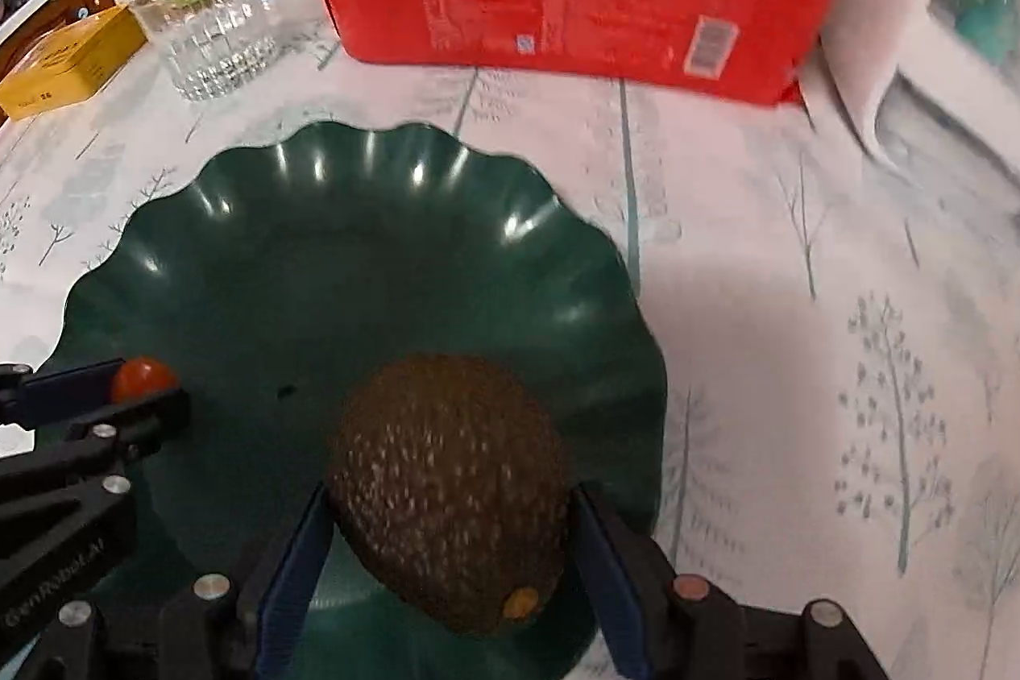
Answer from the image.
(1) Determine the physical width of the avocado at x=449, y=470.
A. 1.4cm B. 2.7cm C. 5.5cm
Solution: C.
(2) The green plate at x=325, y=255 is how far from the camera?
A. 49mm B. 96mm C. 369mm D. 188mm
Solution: D.
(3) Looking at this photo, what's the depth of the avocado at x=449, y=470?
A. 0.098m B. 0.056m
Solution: A.
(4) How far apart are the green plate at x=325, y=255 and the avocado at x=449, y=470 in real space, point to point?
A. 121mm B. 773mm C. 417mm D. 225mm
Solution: A.
